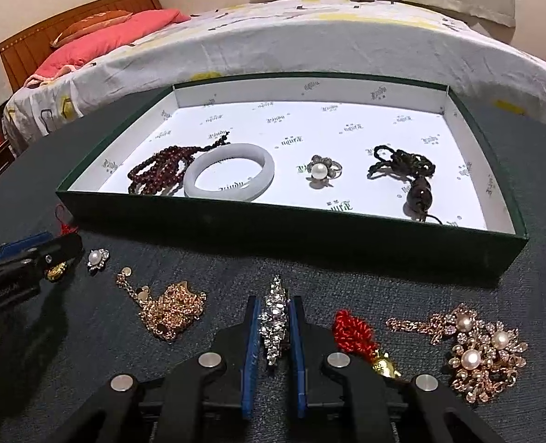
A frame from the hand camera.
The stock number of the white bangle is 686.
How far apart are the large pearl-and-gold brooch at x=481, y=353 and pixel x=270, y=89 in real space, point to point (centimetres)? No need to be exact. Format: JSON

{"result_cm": 31}

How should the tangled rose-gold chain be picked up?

Gently, without pulling on the links.

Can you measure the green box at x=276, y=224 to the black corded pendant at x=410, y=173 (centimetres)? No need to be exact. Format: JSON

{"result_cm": 11}

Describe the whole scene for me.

Several pieces of jewelry lie on a dark surface around a shallow open box with a white lining, which holds a few more pieces. Dark gripper fingers are positioned around a sparkly silver-colored piece at the front. A bed with a patterned white cover is in the background.

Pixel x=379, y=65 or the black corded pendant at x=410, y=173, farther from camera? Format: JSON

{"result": "pixel x=379, y=65"}

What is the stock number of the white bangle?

The white bangle's stock number is 686.

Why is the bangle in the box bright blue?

It isn't blue; it's white.

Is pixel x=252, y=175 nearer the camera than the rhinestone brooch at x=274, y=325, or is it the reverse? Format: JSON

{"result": "rhinestone brooch at x=274, y=325"}

